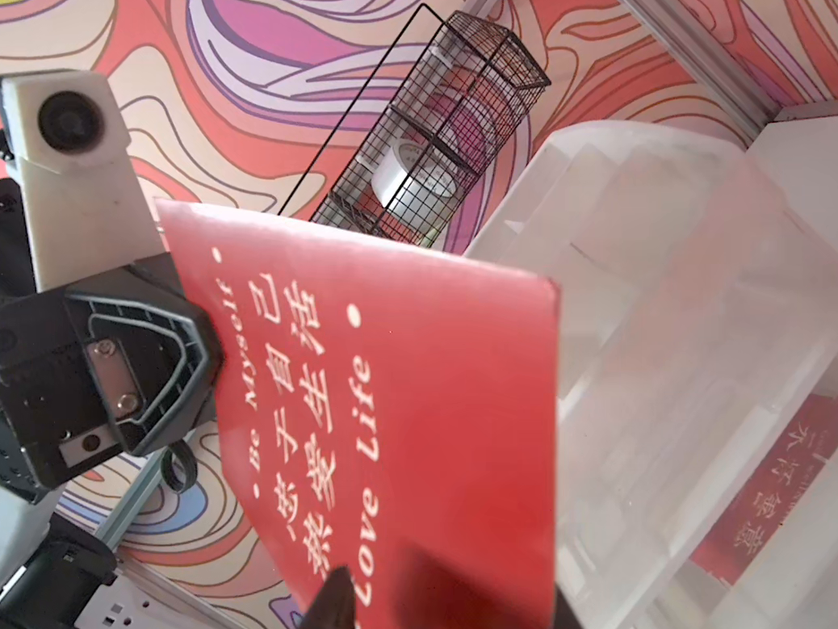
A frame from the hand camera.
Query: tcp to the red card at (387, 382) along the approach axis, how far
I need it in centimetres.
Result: 1.0cm
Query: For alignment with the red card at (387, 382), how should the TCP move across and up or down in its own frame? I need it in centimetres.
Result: left: 0.9cm; up: 3.5cm
